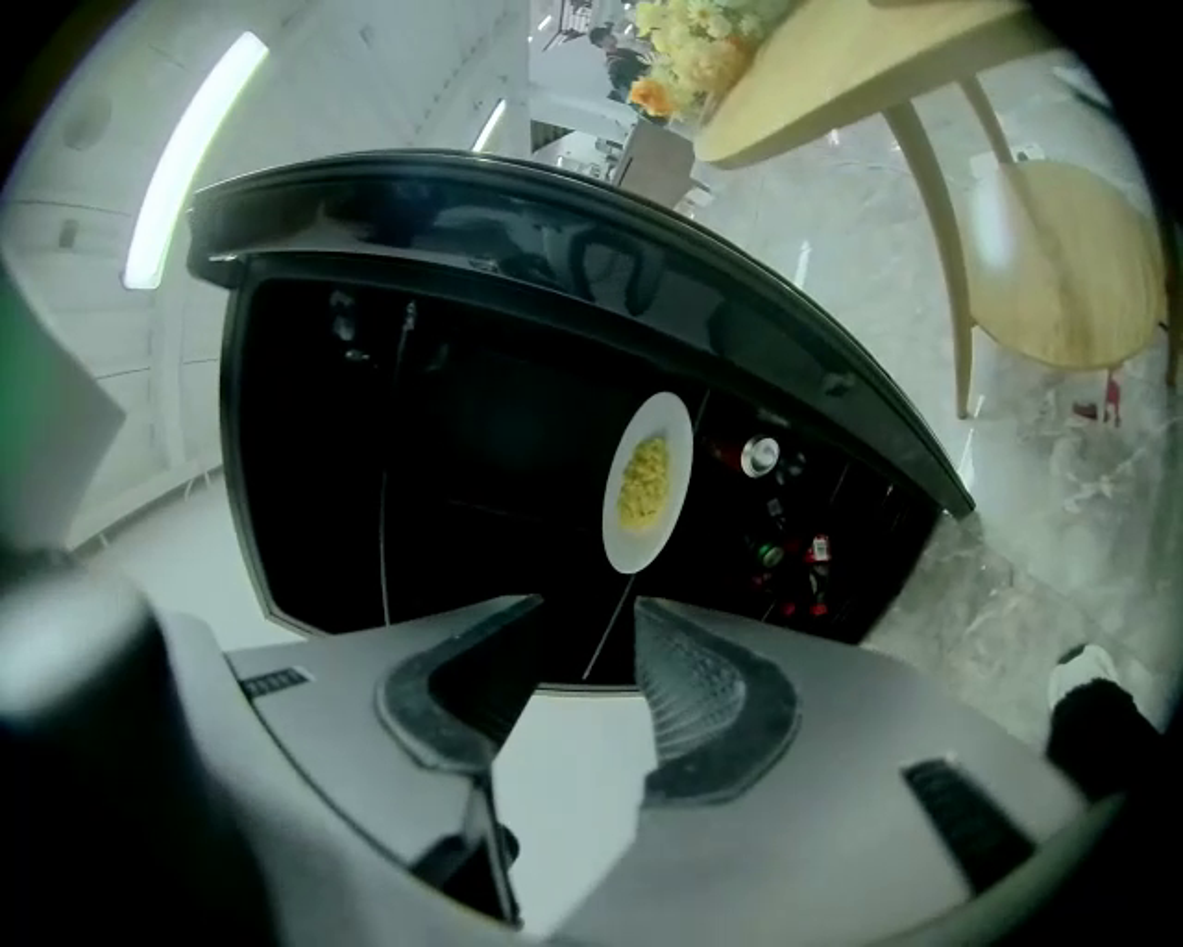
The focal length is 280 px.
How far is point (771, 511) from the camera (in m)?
0.47
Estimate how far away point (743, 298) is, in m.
0.10
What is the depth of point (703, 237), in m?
0.09
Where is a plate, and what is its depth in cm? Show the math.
Pixel: (662, 415)
Edge pixels: (625, 573), (670, 393)
Size in pixels = √((670 - 625)² + (573 - 393)²) = 186 px
Real size ≈ 14.6 cm
Depth = focal length × real size / size in pixels = 280 × 14.6 / 186 = 22.0 cm
